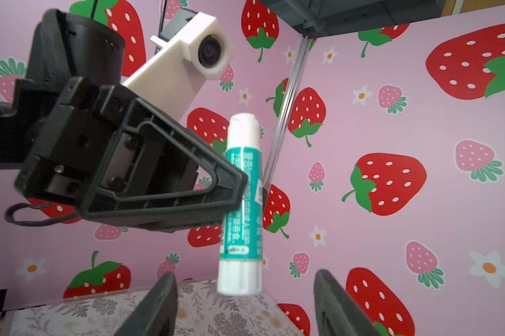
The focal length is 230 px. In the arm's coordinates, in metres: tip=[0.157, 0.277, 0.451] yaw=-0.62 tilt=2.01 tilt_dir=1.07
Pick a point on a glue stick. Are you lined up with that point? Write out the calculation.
Glue stick: at (240, 234)
Spot straight below the gripper: (245, 286)
Gap right in the picture: about -0.007 m
Gap up in the picture: about 0.005 m
Picture right, in the arm's axes = (cos(yaw), sin(yaw)) = (cos(-0.62), sin(-0.62)) = (0.814, -0.581)
Picture up, in the arm's axes = (-sin(yaw), cos(yaw)) = (0.581, 0.814)
Move = gap right * picture right + gap up * picture up = -0.007 * (0.814, -0.581) + 0.005 * (0.581, 0.814) = (-0.003, 0.008) m
Target = tip + move = (0.157, 0.277) + (-0.003, 0.008) = (0.154, 0.285) m
Distance to move = sqrt((-0.003)^2 + 0.008^2) = 0.009 m
Lined up (within 0.02 m)? 0.009 < 0.02, so yes
